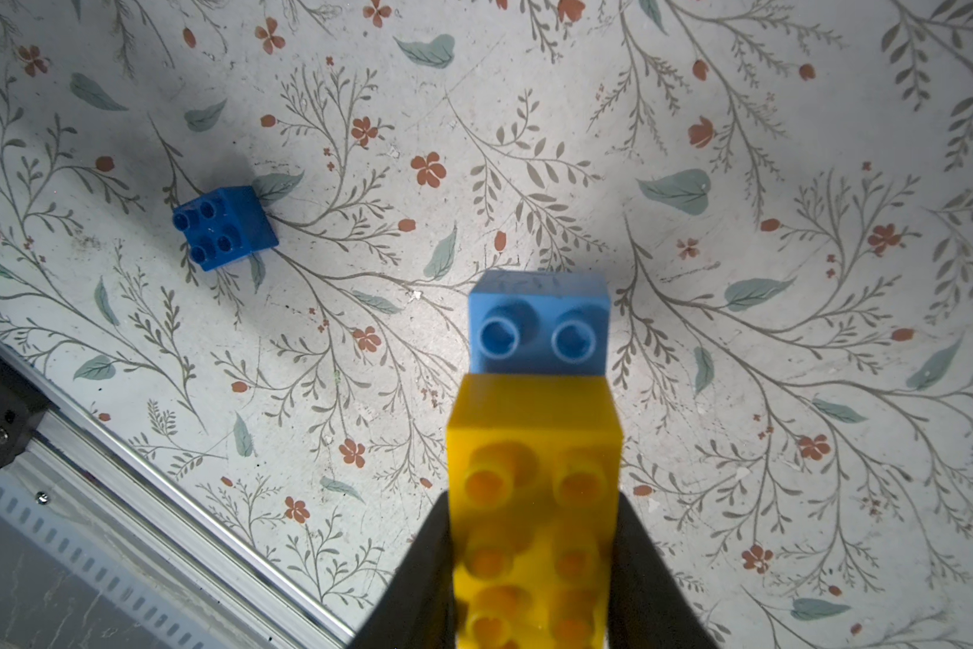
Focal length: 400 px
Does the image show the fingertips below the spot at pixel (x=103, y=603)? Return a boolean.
false
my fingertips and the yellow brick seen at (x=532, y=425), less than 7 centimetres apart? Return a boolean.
true
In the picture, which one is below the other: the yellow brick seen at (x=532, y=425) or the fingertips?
the fingertips
